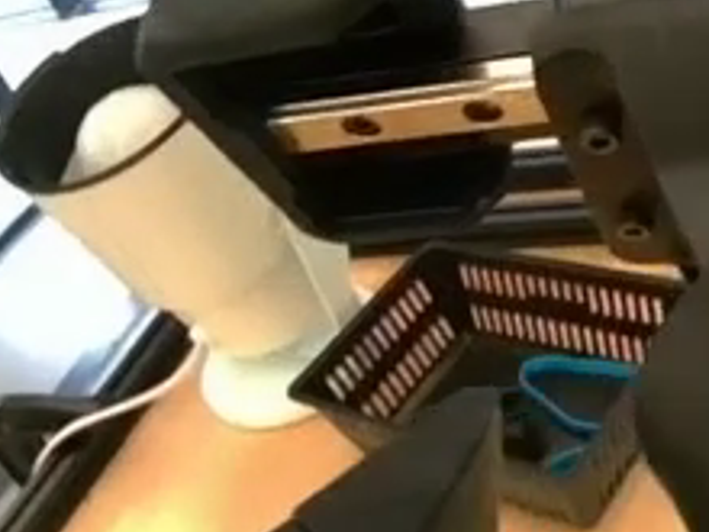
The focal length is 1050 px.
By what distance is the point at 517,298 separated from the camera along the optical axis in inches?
19.82

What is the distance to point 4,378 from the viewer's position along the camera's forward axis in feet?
7.800

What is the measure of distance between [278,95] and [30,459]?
0.459 m

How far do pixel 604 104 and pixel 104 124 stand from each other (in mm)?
382

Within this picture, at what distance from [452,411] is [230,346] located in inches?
17.91

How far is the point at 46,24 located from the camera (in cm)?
385.0

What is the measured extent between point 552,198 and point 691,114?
46.8cm

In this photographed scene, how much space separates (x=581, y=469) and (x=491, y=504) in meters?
0.312

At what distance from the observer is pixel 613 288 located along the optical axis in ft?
1.494

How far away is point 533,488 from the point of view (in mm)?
408

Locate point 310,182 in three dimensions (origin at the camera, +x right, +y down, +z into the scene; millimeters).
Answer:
(-6, -14, 183)

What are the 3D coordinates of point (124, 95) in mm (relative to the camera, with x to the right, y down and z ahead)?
(-99, -77, 494)

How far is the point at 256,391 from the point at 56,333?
6.473 feet

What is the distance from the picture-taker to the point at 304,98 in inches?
6.65

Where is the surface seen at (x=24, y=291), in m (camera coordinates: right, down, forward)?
(-0.763, 0.061, 2.674)

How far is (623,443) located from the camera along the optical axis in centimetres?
41.2

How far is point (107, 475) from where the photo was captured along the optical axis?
572mm

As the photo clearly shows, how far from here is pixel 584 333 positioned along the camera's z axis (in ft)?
1.572
